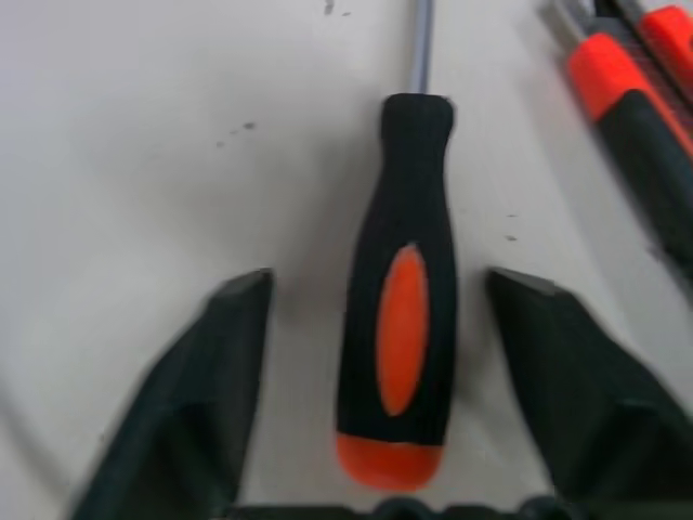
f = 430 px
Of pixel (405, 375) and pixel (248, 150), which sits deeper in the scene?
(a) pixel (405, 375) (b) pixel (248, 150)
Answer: b
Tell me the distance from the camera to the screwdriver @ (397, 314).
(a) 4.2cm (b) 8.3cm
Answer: b
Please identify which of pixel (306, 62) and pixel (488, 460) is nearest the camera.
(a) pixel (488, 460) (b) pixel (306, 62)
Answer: a
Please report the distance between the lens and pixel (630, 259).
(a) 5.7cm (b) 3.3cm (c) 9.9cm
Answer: c
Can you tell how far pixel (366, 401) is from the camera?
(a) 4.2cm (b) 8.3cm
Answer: b
